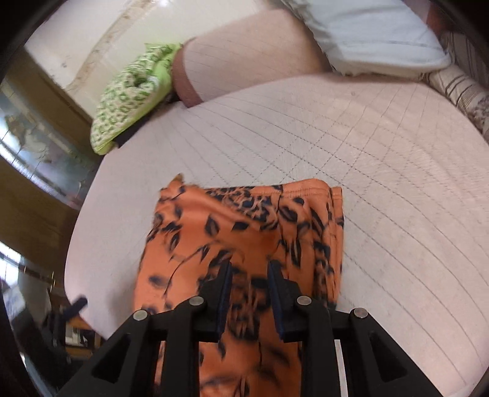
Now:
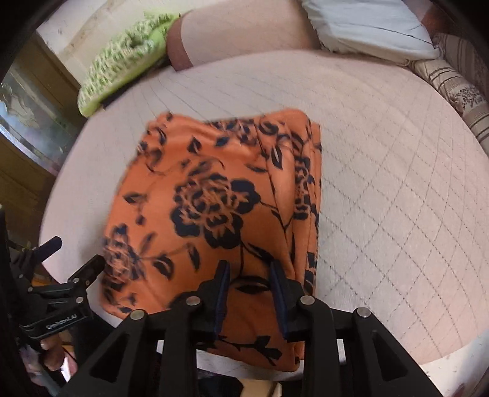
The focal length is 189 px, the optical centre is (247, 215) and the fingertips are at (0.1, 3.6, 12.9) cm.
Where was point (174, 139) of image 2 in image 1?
[190, 214]
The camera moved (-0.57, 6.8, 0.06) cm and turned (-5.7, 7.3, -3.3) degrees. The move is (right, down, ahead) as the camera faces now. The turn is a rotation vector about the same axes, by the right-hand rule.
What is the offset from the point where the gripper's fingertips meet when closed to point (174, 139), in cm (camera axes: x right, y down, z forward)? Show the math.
In image 1: (190, 214)
Lens distortion: too large to triangulate
Depth by eye: about 21.4 cm
Right of the camera: about -9.3 cm
Down from the camera: about -9.7 cm
Offset = (right, down, depth) - fingertips = (-9.3, -9.7, 21.4) - (0.1, 3.6, 12.9) = (-9.4, -13.3, 8.5) cm
Between the fingers? no
